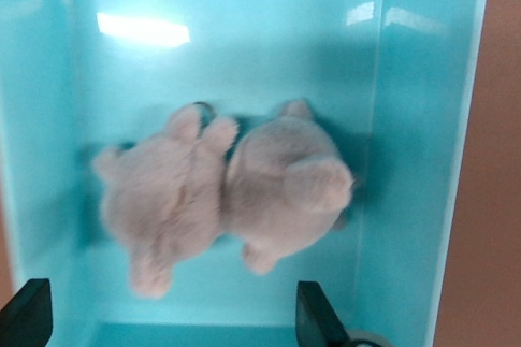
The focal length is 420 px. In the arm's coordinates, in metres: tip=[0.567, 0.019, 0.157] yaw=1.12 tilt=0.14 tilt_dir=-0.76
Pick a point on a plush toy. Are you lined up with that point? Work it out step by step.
Plush toy: pixel (218, 190)
Going straight down, the gripper lands at: (189, 214)
Offset right in the image ≈ 0.018 m
Offset up in the image ≈ 0.013 m
Image right, in the arm's axes = (cos(yaw), sin(yaw)) = (cos(1.12), sin(1.12)) = (0.436, 0.900)
Image up, in the arm's axes = (-sin(yaw), cos(yaw)) = (-0.900, 0.436)
Move = offset right * image right + offset up * image up = 0.018 * (0.436, 0.900) + 0.013 * (-0.900, 0.436) = (-0.004, 0.022) m
Target = tip + move = (0.567, 0.019) + (-0.004, 0.022) = (0.563, 0.041) m
Distance to move = sqrt((-0.004)^2 + 0.022^2) = 0.022 m
Lined up (within 0.02 m)? 0.022 >= 0.02, so no
